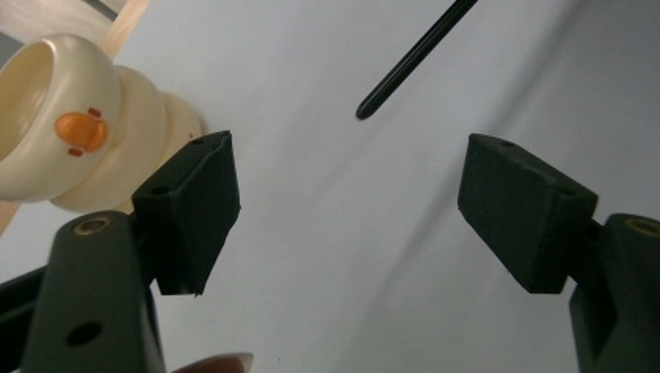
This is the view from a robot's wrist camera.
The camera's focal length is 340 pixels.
| the surface at (473, 64) distance from the surface at (101, 182) | 21.9 cm |
| the surface at (312, 174) camera distance | 20.7 cm |
| the surface at (610, 274) camera distance | 6.3 cm |
| the surface at (643, 56) depth (from camera) | 14.9 cm |
| range to the surface at (101, 182) | 19.4 cm |
| the surface at (2, 244) depth (from camera) | 34.2 cm |
| distance camera to the surface at (319, 311) | 18.1 cm |
